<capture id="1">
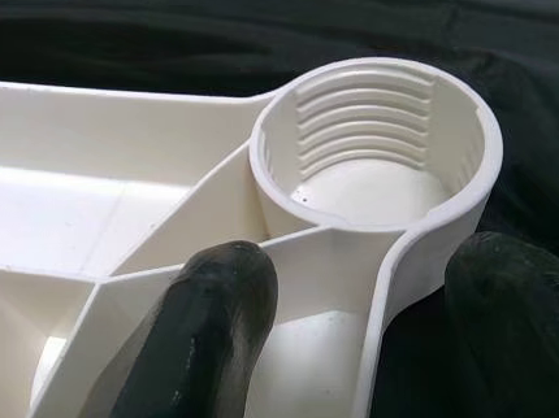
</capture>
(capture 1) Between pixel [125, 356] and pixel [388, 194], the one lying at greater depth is pixel [388, 194].
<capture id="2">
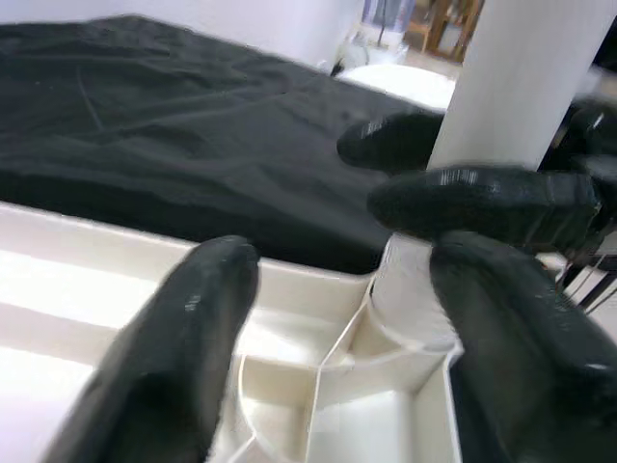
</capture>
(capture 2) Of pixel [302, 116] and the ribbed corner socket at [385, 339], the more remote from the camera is pixel [302, 116].
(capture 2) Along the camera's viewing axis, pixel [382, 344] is 190mm out.
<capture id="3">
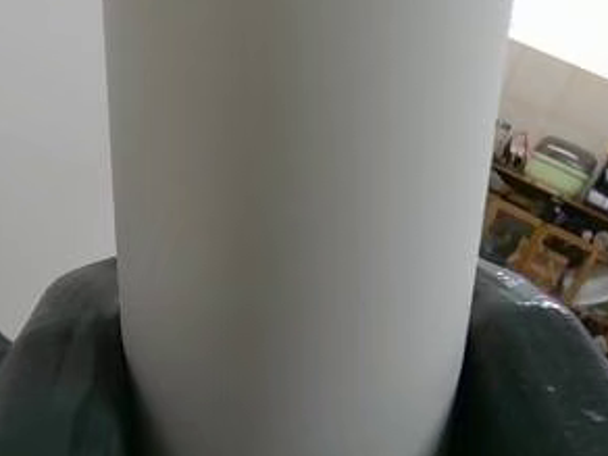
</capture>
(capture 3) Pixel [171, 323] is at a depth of 66mm.
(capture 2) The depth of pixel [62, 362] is 162mm.
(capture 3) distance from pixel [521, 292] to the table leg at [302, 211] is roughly 27mm
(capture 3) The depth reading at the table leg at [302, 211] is 61mm.
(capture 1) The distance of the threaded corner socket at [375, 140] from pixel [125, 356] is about 118mm.
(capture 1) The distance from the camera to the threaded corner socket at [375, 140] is 165mm.
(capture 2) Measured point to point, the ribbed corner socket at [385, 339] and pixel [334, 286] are 38mm apart.
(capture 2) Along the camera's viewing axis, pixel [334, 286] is 205mm out.
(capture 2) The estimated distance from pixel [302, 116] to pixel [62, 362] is 322mm.
